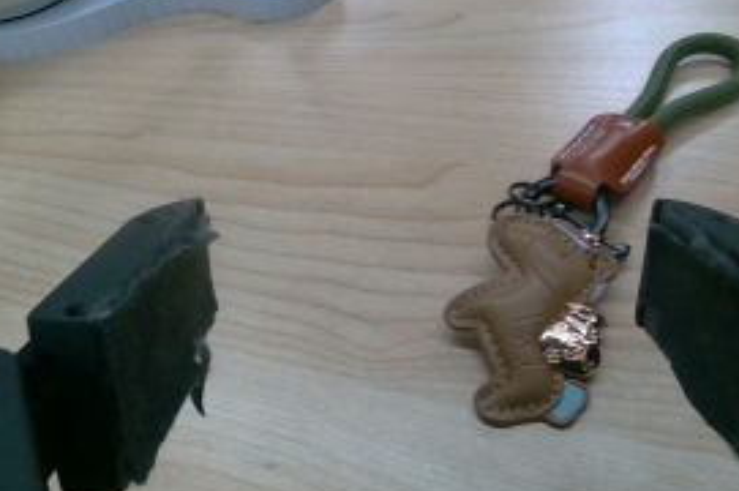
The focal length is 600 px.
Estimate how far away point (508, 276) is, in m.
0.159
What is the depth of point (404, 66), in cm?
25.0
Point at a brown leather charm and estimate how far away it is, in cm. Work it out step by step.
Pixel: (557, 263)
Edge pixels: (491, 424), (551, 223)
Size in pixels = √((551 - 491)² + (424 - 223)²) = 210 px
Actual size ≈ 5.6 cm
Distance = focal length · actual size / size in pixels = 600 · 5.6 / 210 = 16.0 cm
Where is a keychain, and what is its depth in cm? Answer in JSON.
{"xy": [530, 317], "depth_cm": 15.1}
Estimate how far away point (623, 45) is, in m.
0.238
